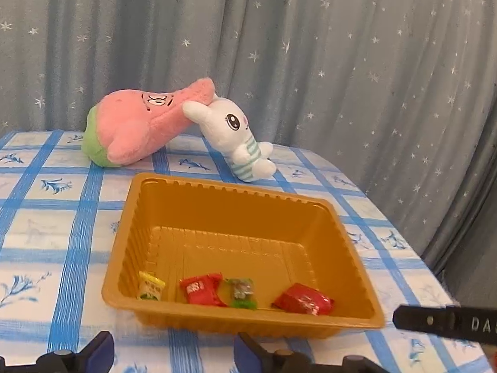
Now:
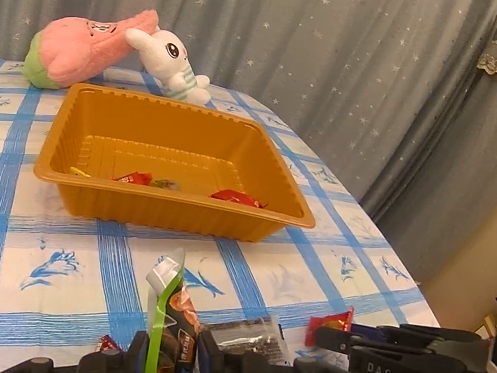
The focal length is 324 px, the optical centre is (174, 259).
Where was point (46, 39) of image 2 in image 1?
[102, 116]
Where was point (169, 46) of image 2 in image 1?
[229, 118]
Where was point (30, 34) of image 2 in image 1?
[85, 105]
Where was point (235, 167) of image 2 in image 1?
[306, 251]
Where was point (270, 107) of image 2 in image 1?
[334, 162]
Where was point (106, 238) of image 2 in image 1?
[178, 349]
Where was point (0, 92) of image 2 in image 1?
[61, 172]
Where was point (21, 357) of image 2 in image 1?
out of view
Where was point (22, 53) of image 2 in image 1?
[80, 123]
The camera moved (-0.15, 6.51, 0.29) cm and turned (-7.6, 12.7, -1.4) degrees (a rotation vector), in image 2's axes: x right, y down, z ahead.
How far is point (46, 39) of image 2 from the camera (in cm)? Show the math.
Match in image 1: (102, 116)
Lens distortion: too large to triangulate
Estimated depth ≈ 41.7 cm
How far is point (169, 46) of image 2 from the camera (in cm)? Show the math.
Match in image 1: (229, 118)
Lens distortion: too large to triangulate
Estimated depth ≈ 46.0 cm
